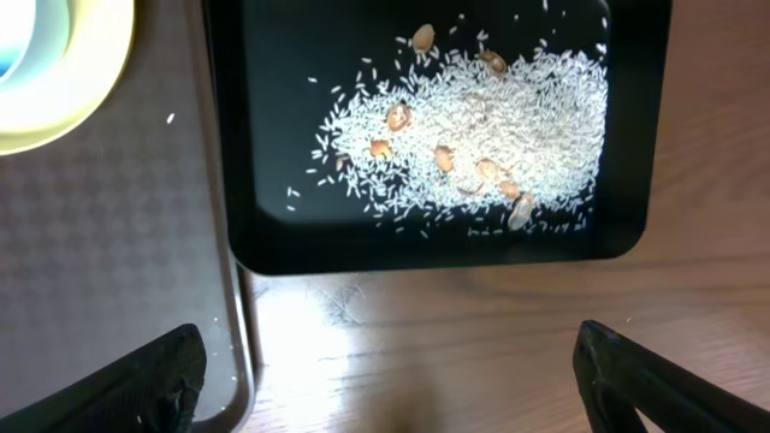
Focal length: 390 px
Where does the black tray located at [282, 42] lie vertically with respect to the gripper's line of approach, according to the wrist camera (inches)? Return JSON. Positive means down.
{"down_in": -2.7}
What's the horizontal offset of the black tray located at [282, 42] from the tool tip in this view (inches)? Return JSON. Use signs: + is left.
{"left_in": 2.6}
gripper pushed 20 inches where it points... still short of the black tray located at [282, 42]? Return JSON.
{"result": false}
